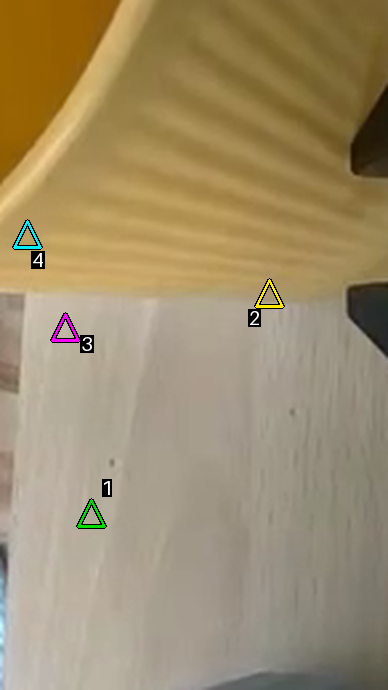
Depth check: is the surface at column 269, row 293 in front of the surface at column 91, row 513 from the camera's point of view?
Yes

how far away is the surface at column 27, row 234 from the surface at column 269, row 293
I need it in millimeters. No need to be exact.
Approx. 62 mm

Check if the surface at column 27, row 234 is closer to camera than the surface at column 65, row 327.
Yes

